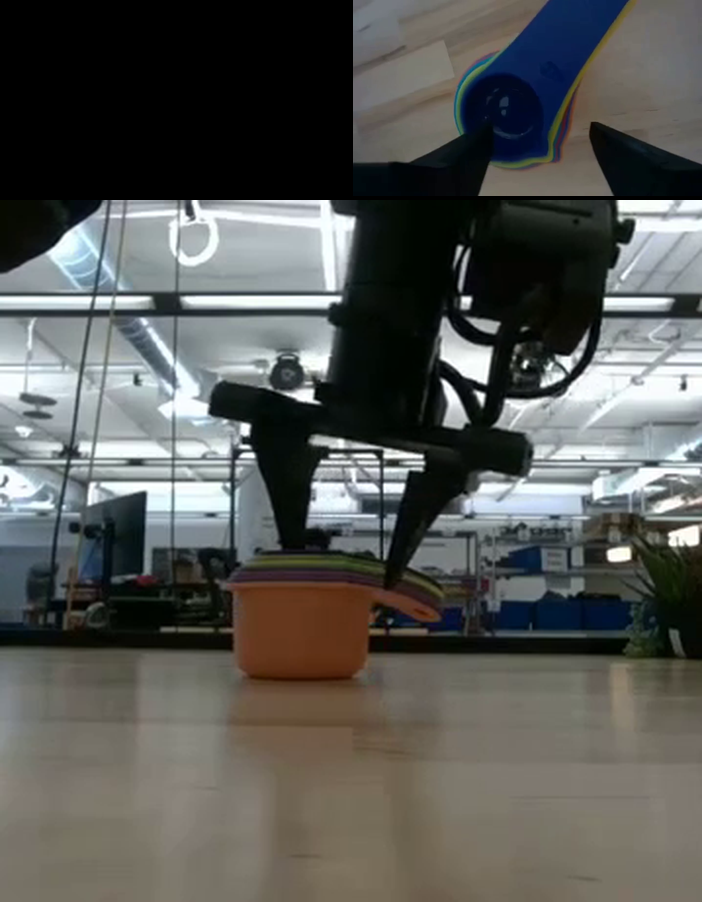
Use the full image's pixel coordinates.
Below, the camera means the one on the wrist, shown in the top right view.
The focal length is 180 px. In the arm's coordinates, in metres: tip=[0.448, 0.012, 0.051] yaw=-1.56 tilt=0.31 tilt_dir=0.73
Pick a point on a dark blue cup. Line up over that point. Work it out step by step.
Dark blue cup: at (503, 111)
Where the gripper would land: (552, 112)
Gap right in the image ≈ -0.031 m
Gap up in the image ≈ 0.008 m
Image right, in the arm's axes = (cos(yaw), sin(yaw)) = (cos(-1.56), sin(-1.56)) = (0.011, -1.000)
Image up, in the arm's axes = (-sin(yaw), cos(yaw)) = (1.000, 0.011)
Move = gap right × image right + gap up × image up = -0.031 × (0.011, -1.000) + 0.008 × (1.000, 0.011) = (0.008, 0.031) m
Goal = tip + move = (0.448, 0.012) + (0.008, 0.031) = (0.456, 0.043) m
Distance to move = √(0.008² + 0.031²) = 0.032 m
Already lined up (within 0.02 m)? 0.032 ≥ 0.02, so no
